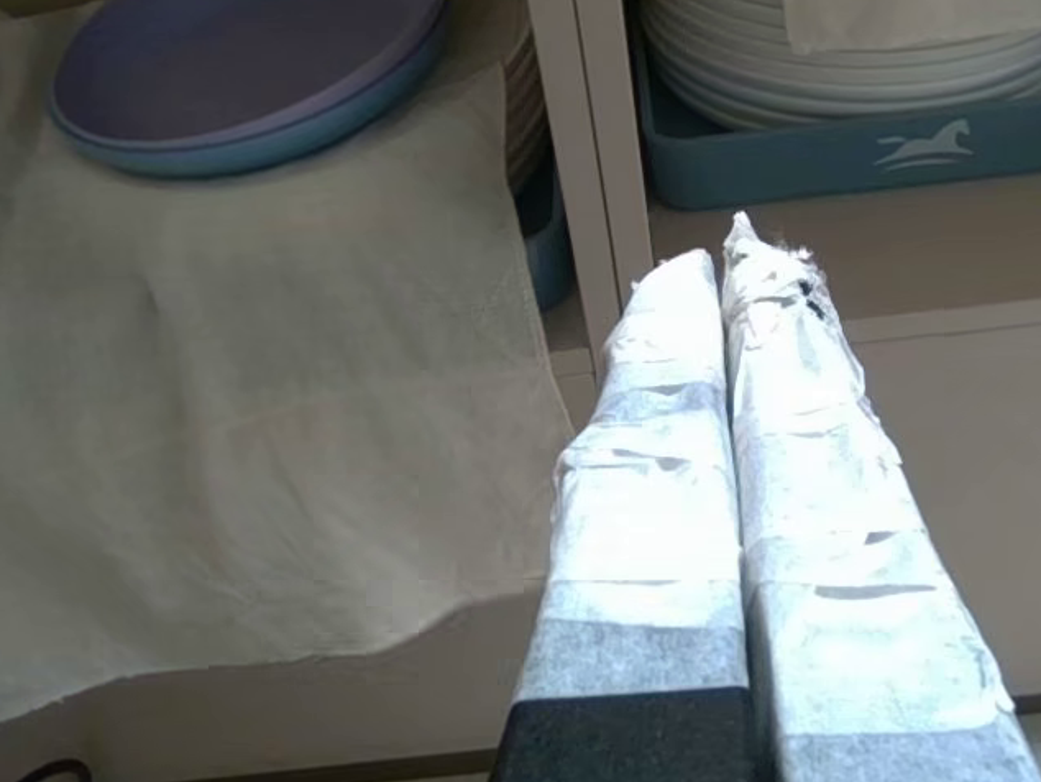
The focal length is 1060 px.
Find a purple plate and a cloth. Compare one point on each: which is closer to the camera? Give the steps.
Purple plate: at (260, 32), depth: about 51.4 cm
Cloth: at (122, 426), depth: about 45.6 cm
Depths: 45.6 < 51.4
Closer: cloth
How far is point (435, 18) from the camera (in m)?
0.465
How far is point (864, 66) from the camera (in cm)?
46.2
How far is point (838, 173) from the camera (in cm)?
49.3
